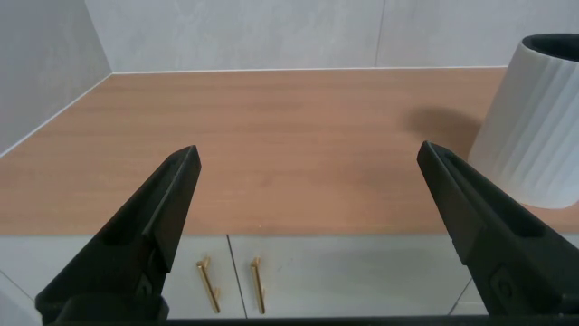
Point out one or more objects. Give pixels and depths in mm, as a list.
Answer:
- holder [534, 118]: 374 mm

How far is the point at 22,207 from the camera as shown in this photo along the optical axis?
44.0cm

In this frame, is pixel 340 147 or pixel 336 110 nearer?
pixel 340 147

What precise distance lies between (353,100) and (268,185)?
362 millimetres

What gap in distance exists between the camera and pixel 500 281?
0.081 meters

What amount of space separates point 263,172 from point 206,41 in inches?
20.90

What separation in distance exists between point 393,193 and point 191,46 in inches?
27.66

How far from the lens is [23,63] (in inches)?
23.65

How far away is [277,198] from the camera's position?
1.472ft

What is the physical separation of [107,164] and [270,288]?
36.8 cm

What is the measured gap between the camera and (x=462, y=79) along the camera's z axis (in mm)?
825

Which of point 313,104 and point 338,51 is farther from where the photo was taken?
point 338,51

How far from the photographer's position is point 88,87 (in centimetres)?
78.7

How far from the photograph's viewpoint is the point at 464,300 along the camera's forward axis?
1.783ft

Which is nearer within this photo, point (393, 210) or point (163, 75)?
point (393, 210)

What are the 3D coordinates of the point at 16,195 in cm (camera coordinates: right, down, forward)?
(-43.6, 4.5, 46.3)

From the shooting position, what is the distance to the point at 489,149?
1.439ft

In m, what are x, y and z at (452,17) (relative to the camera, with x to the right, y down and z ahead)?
(0.453, -0.412, 0.799)
